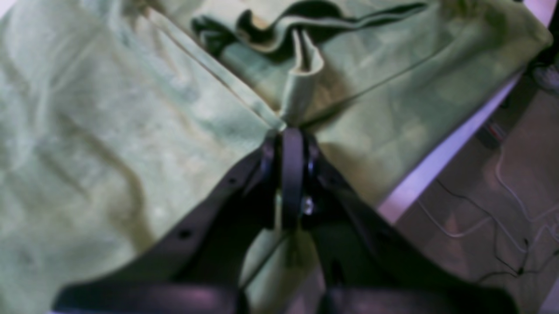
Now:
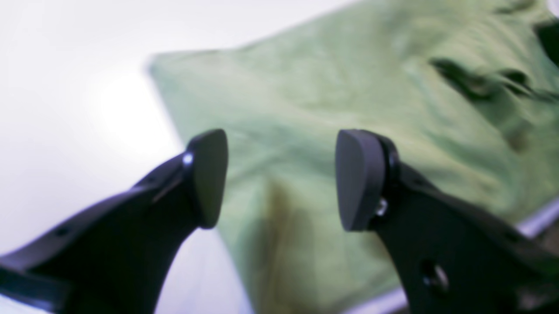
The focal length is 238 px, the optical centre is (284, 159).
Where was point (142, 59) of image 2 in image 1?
out of view
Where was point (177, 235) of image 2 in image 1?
on the gripper
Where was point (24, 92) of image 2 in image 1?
out of view
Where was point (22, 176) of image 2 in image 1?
out of view
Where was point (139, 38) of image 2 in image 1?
out of view
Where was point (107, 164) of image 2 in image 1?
out of view
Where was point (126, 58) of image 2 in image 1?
out of view
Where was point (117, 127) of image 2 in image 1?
out of view
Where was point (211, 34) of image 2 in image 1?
out of view
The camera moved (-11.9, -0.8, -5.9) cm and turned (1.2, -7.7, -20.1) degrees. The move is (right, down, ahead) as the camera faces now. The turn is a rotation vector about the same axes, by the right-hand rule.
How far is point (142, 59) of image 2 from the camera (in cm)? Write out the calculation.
Match in image 1: out of view, so can't triangulate
Estimated depth ≈ 19.0 cm
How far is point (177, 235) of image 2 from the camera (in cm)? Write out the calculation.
Match in image 1: it moves with the camera, so can't triangulate
Estimated depth ≈ 7.8 cm
